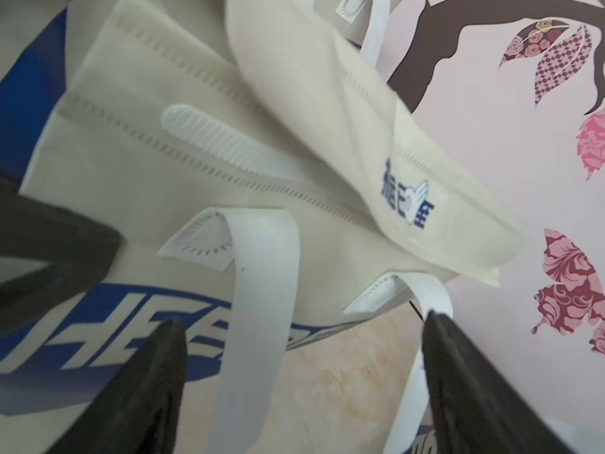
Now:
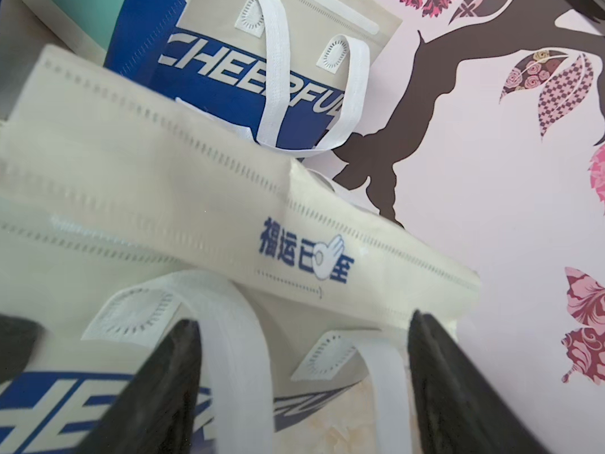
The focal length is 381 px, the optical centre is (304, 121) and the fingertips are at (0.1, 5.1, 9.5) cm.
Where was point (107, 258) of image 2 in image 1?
[203, 173]
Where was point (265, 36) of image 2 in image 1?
out of view
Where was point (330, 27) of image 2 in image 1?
out of view
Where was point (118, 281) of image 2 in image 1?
[205, 200]
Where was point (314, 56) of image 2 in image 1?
[334, 2]
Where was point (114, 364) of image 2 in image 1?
[182, 282]
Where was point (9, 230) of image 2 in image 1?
[113, 123]
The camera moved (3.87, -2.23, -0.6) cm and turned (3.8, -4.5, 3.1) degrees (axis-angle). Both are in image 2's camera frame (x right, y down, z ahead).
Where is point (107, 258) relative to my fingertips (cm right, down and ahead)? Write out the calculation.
In image 1: (203, 173)
Lens distortion: small
With the camera's turn undone = (203, 173) rotated by (-3.8, 4.5, -3.1) degrees = (237, 202)
Parallax in x = 237 - 107 = 130 px
Pixels from centre = 237 - 304 = -67 px
Depth = (focal length * move right - pixels from centre * move ahead) / parallax = (381 * 3.87 - (-67) * (-0.6)) / 130 = (1474.47 - 40.2) / 130 = 1434.27 / 130 = 11.0 cm
Right of the camera: about -5.7 cm
Down from the camera: about 3.7 cm
From the fingertips = (right, down, depth) - fingertips = (-5.7, 3.7, 11.0) - (0.1, 5.1, 9.5) = (-5.8, -1.4, 1.5) cm
If I closed now, would that point be between the fingertips? no
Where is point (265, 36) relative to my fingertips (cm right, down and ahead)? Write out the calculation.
In image 1: out of view, so can't triangulate
Depth by eye: about 30.9 cm
Right of the camera: about -3.1 cm
Down from the camera: about -6.4 cm
From the fingertips = (right, down, depth) - fingertips = (-3.1, -6.4, 30.9) - (0.1, 5.1, 9.5) = (-3.2, -11.5, 21.4) cm
If I closed now, would that point be between the fingertips? no
